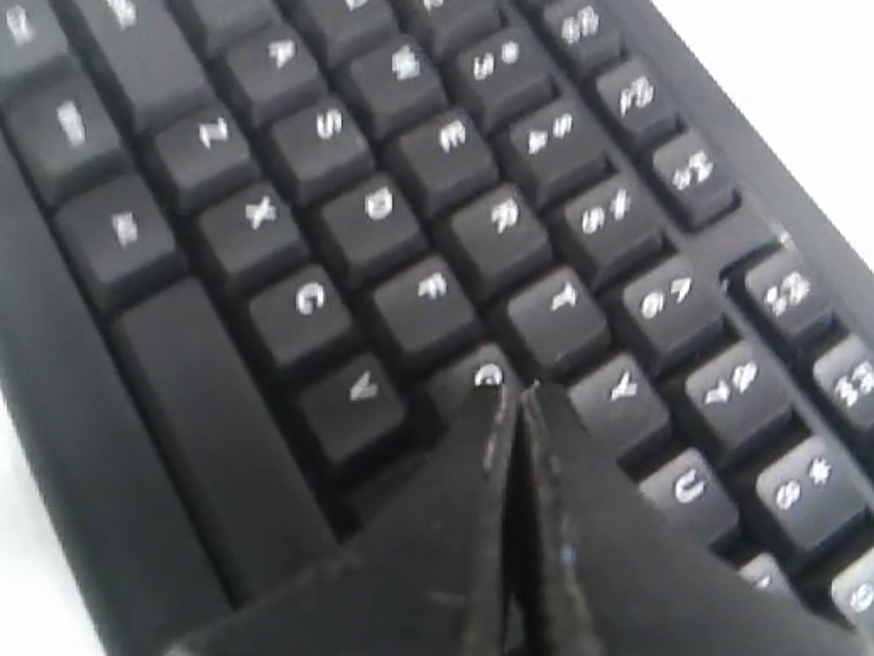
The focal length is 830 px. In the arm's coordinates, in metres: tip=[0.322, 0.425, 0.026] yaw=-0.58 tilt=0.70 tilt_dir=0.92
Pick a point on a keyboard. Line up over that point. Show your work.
Keyboard: at (332, 154)
Spot straight below the gripper: (507, 496)
Gap right in the image ≈ -0.033 m
Gap up in the image ≈ 0.062 m
Image right, in the arm's axes = (cos(yaw), sin(yaw)) = (cos(-0.58), sin(-0.58)) = (0.836, -0.548)
Image up, in the arm's axes = (-sin(yaw), cos(yaw)) = (0.548, 0.836)
Move = gap right · image right + gap up · image up = -0.033 · (0.836, -0.548) + 0.062 · (0.548, 0.836) = (0.006, 0.070) m
New position = tip + move = (0.322, 0.425) + (0.006, 0.070) = (0.328, 0.495) m
Distance to move = √(0.006² + 0.070²) = 0.070 m
Lined up already (within 0.02 m)? 0.070 ≥ 0.02, so no
